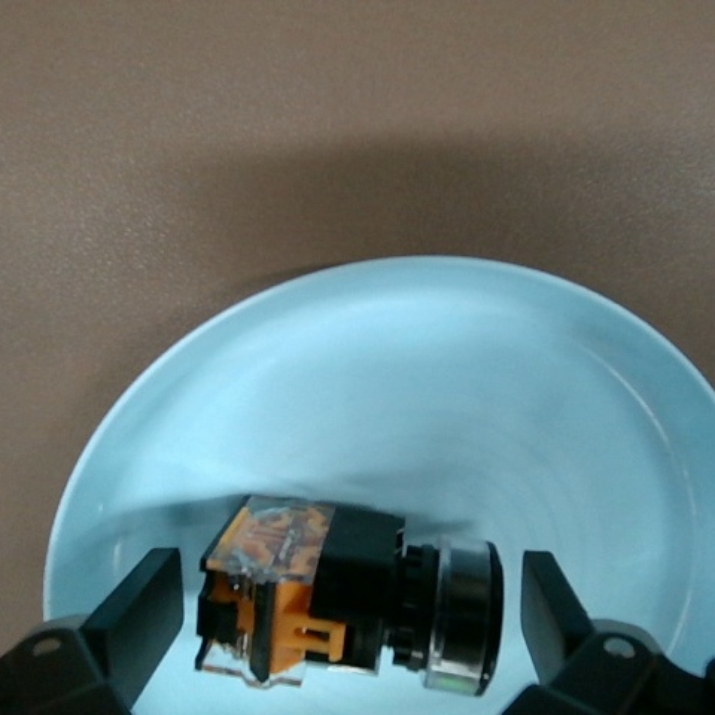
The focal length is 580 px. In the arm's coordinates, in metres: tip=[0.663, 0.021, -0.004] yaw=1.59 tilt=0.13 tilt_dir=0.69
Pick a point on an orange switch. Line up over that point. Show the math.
Orange switch: pixel (337, 589)
Spot straight below the gripper: (351, 582)
Gap right in the image ≈ -0.003 m
Gap up in the image ≈ 0.021 m
Image right, in the arm's axes = (cos(yaw), sin(yaw)) = (cos(1.59), sin(1.59)) = (-0.019, 1.000)
Image up, in the arm's axes = (-sin(yaw), cos(yaw)) = (-1.000, -0.019)
Move = gap right * image right + gap up * image up = -0.003 * (-0.019, 1.000) + 0.021 * (-1.000, -0.019) = (-0.021, -0.003) m
New position = tip + move = (0.663, 0.021) + (-0.021, -0.003) = (0.642, 0.018) m
Distance to move = sqrt((-0.021)^2 + (-0.003)^2) = 0.021 m
Lined up before moving (within 0.02 m)? 0.021 >= 0.02, so no
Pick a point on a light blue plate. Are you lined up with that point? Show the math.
Light blue plate: pixel (504, 386)
Spot straight below the gripper: (351, 582)
Gap right in the image ≈ 0.041 m
Gap up in the image ≈ 0.058 m
Image right, in the arm's axes = (cos(yaw), sin(yaw)) = (cos(1.59), sin(1.59)) = (-0.019, 1.000)
Image up, in the arm's axes = (-sin(yaw), cos(yaw)) = (-1.000, -0.019)
Move = gap right * image right + gap up * image up = 0.041 * (-0.019, 1.000) + 0.058 * (-1.000, -0.019) = (-0.059, 0.040) m
New position = tip + move = (0.663, 0.021) + (-0.059, 0.040) = (0.604, 0.061) m
Distance to move = sqrt((-0.059)^2 + 0.040^2) = 0.071 m
Lined up (within 0.02 m)? 0.071 >= 0.02, so no
